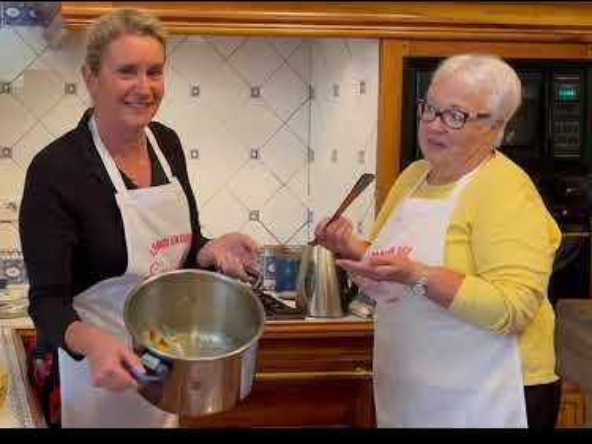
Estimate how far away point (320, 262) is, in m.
2.22
